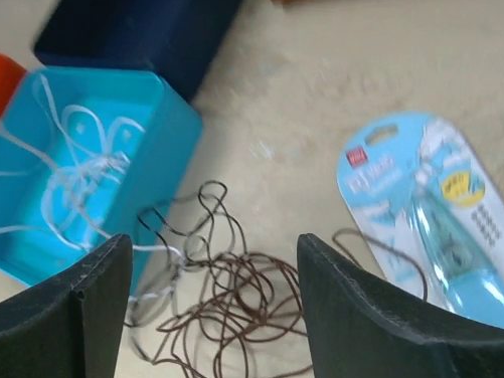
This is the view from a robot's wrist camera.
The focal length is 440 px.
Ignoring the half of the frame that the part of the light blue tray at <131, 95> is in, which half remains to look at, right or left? right
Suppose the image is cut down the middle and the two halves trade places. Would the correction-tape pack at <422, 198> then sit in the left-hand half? yes
